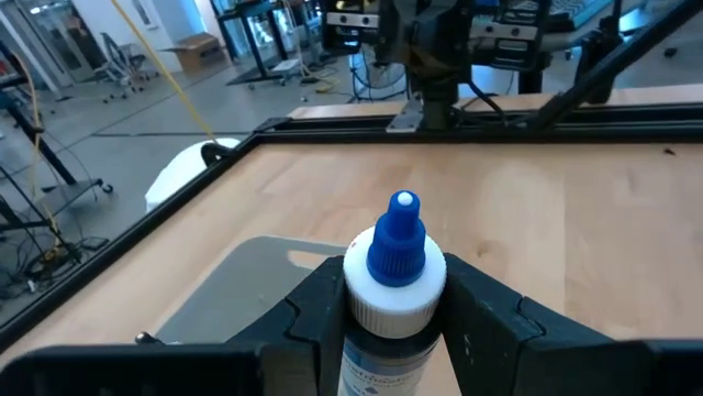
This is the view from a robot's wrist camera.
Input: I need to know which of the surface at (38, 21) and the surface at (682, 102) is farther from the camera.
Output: The surface at (38, 21)
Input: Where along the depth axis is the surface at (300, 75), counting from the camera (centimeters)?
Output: About 451.7 cm
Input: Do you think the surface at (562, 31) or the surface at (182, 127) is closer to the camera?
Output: The surface at (562, 31)
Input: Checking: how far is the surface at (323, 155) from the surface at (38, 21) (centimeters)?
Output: About 714.4 cm
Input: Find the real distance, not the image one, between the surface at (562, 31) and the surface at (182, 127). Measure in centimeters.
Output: About 402.0 cm
